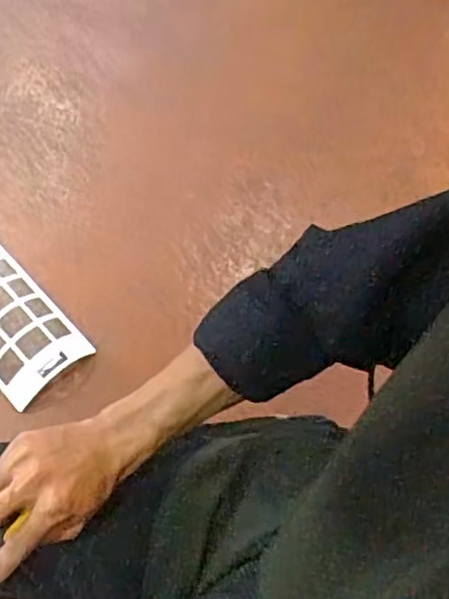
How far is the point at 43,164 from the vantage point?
1.000m

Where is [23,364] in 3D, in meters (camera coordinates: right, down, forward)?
(-0.265, 0.085, 0.823)

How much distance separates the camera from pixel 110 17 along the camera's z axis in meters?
1.091

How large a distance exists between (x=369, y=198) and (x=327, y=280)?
2.198ft

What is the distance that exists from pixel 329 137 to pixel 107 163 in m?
0.348

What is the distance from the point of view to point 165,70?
1.115 m

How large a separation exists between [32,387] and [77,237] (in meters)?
0.253

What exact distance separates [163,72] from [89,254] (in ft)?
1.210

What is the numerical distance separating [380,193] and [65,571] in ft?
2.520

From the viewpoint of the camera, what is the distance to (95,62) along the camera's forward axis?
1080 millimetres

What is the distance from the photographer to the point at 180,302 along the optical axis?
90.9cm

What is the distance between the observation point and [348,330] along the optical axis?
0.417 meters

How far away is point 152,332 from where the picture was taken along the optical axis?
88.2cm

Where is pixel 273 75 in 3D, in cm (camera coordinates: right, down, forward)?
(8.1, -38.5, 116.9)

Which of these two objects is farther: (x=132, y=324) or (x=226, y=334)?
(x=132, y=324)

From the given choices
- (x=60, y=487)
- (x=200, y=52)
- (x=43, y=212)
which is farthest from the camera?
(x=200, y=52)

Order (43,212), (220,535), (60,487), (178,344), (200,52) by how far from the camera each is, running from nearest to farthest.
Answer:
(60,487)
(220,535)
(178,344)
(43,212)
(200,52)

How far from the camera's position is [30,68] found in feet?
3.452

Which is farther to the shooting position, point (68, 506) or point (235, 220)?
point (235, 220)

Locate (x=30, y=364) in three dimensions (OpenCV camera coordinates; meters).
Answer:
(-0.256, 0.085, 0.823)

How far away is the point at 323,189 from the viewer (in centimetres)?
101.7

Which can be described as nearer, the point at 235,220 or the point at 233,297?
the point at 233,297

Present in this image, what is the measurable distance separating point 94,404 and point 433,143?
652mm
